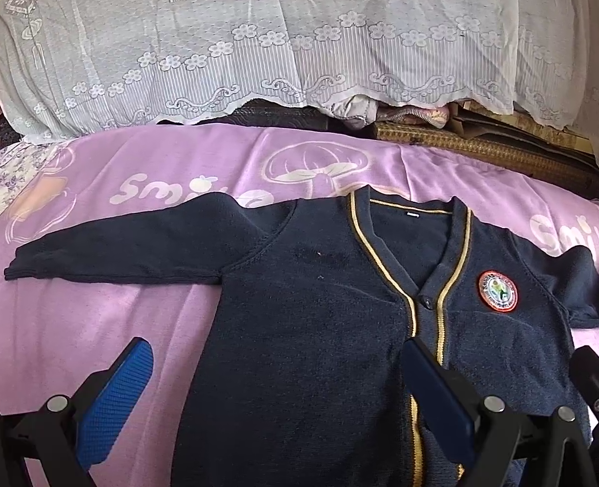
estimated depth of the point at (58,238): 28.4 centimetres
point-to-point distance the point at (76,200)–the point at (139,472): 40.7 centimetres
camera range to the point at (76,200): 37.2 centimetres
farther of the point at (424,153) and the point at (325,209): the point at (424,153)
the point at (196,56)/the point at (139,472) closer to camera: the point at (139,472)
